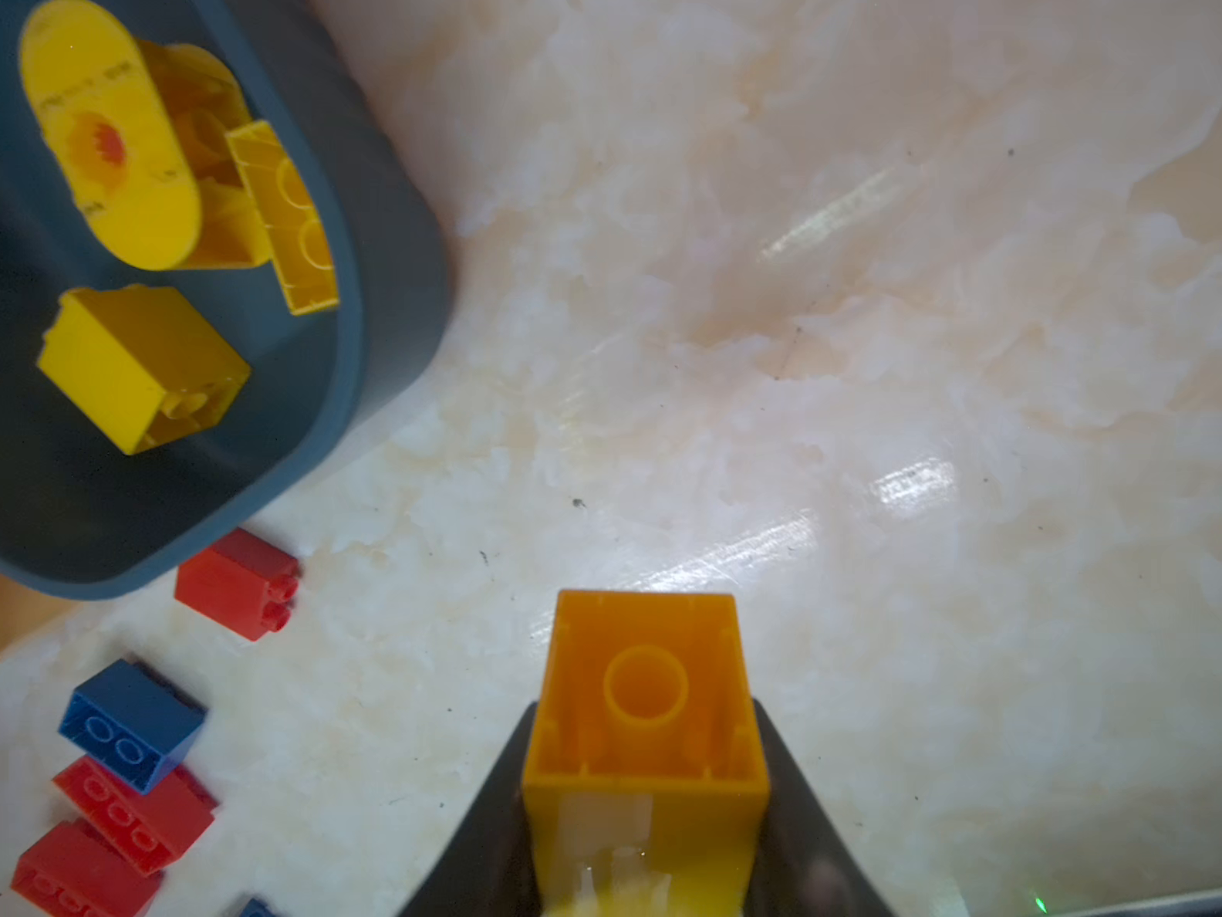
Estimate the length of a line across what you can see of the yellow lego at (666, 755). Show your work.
True size ≈ 3.2 cm
Edge pixels: (528, 752), (764, 758)
Apparent size = √((764 − 528)² + (758 − 752)²) = 236 px
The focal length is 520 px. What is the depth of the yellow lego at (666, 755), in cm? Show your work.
Depth = focal length × true size / apparent size = 520 × 3.2 / 236 = 7.1 cm
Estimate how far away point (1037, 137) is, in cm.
13.7
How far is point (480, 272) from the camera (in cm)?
17.0
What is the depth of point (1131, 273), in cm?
14.3
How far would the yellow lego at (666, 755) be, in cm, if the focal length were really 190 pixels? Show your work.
Depth = focal length × true size / apparent size = 190 × 3.2 / 236 = 2.6 cm
